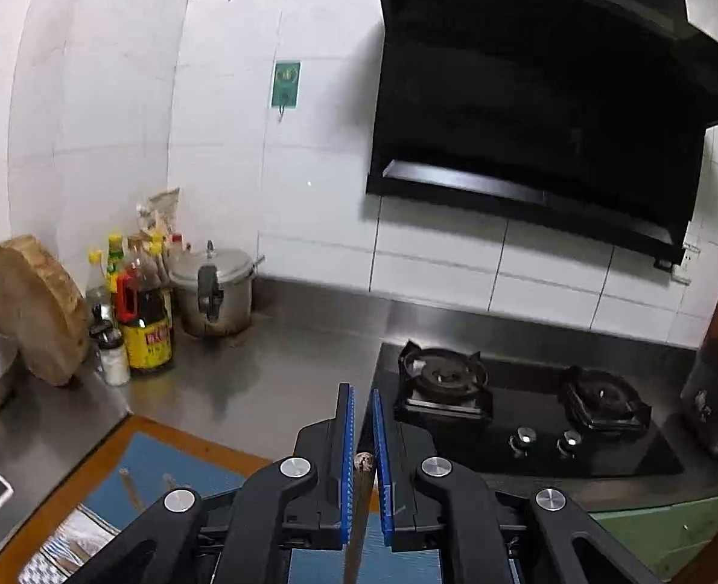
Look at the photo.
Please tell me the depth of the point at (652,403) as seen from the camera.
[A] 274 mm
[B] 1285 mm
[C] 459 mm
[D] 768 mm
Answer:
D
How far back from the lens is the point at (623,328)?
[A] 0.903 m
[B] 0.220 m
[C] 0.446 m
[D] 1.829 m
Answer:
A
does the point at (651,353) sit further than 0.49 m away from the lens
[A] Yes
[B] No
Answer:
A
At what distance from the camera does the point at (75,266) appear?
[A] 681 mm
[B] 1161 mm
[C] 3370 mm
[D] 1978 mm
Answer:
A
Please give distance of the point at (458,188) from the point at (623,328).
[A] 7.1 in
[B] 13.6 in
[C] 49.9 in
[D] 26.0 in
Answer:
D
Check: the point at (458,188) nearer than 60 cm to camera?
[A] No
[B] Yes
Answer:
A
